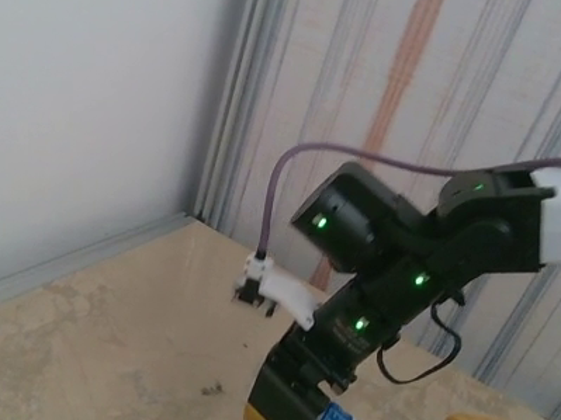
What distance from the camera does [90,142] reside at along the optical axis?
0.800 metres

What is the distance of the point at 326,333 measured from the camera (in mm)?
441

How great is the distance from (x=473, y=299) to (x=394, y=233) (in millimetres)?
500

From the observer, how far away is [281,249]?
0.997 m

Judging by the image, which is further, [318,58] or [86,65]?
[318,58]

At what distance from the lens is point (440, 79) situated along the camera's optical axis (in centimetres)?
80.7

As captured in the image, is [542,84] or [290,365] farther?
[542,84]

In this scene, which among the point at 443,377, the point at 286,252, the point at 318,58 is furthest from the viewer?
the point at 286,252

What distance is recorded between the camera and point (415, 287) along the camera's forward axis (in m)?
0.415

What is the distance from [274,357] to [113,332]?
302 millimetres

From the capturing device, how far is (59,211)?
0.803 m

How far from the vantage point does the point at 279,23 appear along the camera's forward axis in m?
0.900

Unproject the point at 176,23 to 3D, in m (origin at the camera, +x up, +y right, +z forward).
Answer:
(0.288, -0.162, 0.850)

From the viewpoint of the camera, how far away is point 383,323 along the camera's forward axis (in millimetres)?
435

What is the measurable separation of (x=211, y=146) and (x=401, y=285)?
2.128 ft

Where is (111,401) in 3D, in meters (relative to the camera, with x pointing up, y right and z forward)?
(-0.205, -0.181, 0.562)

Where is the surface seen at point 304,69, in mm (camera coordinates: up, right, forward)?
(224, 36, 899)

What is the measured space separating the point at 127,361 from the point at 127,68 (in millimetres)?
428

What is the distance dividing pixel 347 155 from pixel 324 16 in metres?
0.215

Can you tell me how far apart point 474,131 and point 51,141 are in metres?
0.589

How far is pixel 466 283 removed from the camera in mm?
404

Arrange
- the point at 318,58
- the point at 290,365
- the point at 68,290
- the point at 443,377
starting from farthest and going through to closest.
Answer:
the point at 318,58, the point at 443,377, the point at 68,290, the point at 290,365

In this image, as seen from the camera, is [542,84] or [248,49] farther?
[248,49]
